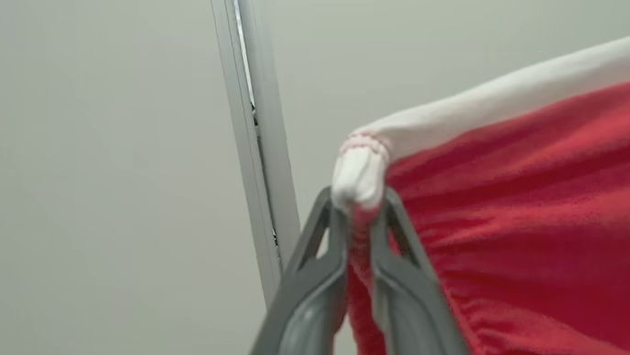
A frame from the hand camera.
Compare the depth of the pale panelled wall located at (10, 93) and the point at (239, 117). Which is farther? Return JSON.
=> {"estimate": "point at (239, 117)"}
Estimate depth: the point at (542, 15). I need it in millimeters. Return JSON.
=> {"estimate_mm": 829}
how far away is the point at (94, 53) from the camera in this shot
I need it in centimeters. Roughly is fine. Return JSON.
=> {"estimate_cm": 57}
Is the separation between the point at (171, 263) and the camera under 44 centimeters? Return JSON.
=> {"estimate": false}
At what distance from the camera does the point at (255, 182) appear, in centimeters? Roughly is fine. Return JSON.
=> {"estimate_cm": 66}
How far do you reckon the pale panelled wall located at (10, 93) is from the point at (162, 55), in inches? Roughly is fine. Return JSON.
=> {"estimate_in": 7}
